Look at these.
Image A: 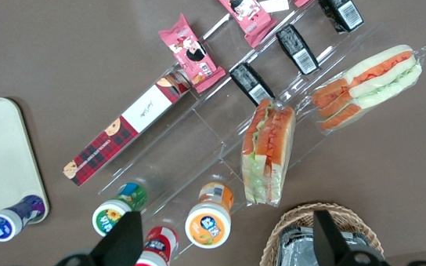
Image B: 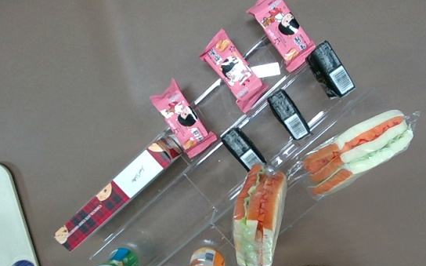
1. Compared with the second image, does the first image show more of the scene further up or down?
down
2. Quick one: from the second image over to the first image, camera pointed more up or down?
down
